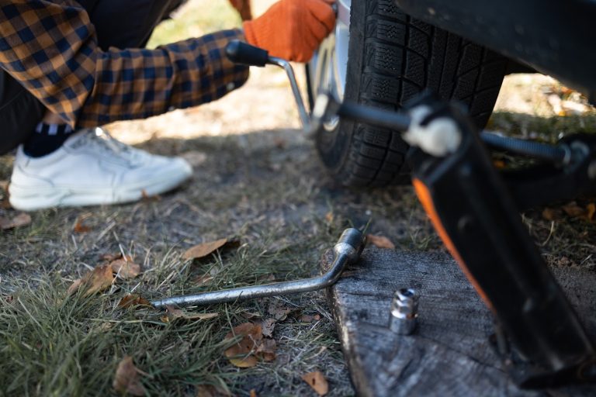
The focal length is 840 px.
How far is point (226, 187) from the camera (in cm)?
144.4
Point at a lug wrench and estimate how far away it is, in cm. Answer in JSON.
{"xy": [280, 288], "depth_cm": 104.5}
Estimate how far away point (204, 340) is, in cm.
102.3
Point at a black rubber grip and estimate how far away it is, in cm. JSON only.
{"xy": [246, 53], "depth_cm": 109.0}
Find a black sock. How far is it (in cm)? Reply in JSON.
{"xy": [46, 139], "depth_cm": 131.8}
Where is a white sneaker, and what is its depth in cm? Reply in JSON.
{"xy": [92, 173], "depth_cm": 134.9}
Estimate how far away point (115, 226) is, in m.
1.285
